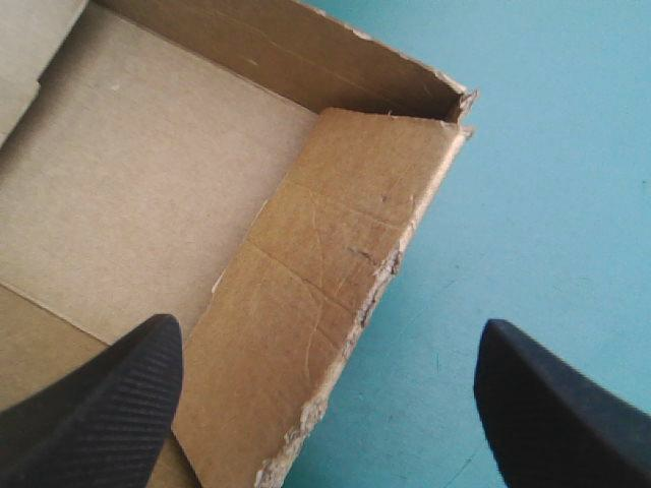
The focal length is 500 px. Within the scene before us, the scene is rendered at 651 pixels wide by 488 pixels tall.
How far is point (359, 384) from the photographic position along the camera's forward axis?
0.939 feet

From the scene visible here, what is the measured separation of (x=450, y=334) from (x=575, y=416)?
211mm

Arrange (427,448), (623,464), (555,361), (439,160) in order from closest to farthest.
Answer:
(623,464), (555,361), (439,160), (427,448)

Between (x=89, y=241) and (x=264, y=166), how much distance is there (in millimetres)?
110

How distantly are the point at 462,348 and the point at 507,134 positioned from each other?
0.13 meters

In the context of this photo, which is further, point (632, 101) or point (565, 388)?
point (632, 101)

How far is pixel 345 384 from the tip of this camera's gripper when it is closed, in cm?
17.6

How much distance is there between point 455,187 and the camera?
0.959 ft

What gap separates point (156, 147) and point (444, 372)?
209 mm

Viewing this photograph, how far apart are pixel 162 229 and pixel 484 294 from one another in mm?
188

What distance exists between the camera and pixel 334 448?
28.4 centimetres

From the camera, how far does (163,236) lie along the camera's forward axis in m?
0.29

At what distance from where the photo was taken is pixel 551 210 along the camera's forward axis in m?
0.29

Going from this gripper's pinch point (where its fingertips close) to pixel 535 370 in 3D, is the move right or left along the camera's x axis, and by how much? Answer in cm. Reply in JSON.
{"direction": "right", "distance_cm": 3.8}

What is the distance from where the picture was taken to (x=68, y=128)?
11.68 inches

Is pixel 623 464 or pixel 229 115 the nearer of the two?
pixel 623 464

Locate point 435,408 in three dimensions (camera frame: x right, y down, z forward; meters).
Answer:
(0.062, 0.105, 0.283)

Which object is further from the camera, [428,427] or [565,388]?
[428,427]

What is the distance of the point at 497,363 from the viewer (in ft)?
0.36

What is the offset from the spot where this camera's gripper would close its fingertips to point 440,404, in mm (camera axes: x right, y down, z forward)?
(64, 71, 161)

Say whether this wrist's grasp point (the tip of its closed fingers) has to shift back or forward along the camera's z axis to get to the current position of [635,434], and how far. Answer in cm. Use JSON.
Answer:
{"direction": "back", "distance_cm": 4.8}

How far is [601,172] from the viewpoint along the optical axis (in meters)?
0.29

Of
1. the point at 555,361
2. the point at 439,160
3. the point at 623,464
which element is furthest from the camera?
the point at 439,160

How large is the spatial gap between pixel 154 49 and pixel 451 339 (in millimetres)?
241

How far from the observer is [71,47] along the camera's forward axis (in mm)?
301

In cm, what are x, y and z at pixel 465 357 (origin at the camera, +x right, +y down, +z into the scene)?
(7.9, 7.7, 28.4)

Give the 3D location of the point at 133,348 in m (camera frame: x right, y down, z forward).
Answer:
(-0.037, 0.025, 0.098)
